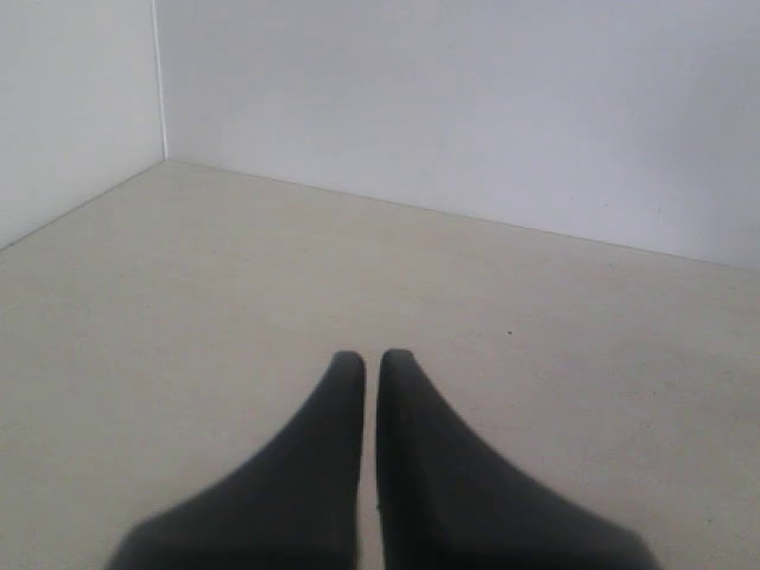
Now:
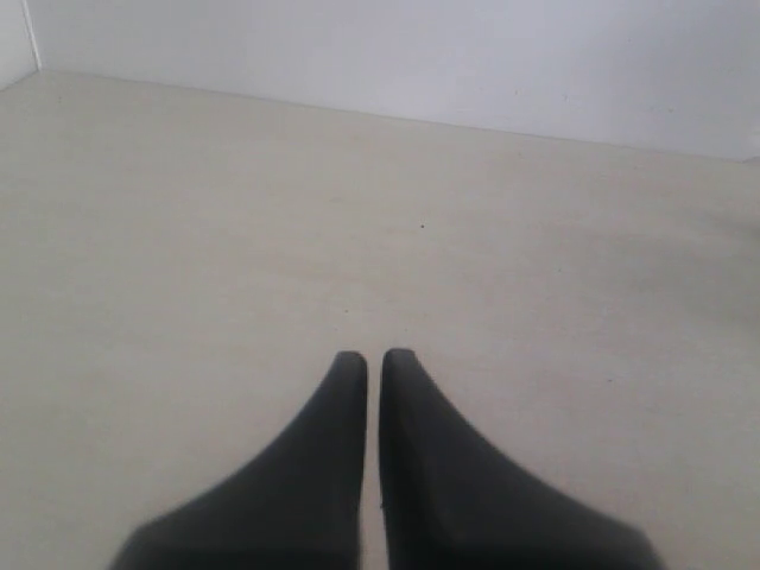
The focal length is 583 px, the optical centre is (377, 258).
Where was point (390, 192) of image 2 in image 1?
[482, 296]
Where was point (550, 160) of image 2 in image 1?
[647, 272]
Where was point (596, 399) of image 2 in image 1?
[704, 540]
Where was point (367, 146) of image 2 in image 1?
[460, 248]
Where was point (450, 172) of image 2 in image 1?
[543, 278]
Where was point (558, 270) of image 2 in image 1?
[659, 390]
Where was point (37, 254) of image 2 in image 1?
[159, 337]
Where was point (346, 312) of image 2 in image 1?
hidden
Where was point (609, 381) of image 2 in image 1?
[718, 521]
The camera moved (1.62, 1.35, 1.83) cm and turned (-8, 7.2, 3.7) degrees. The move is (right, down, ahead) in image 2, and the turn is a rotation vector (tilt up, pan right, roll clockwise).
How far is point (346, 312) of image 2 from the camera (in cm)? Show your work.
In image 1: hidden, so can't triangulate
Depth by eye ≈ 38.6 cm
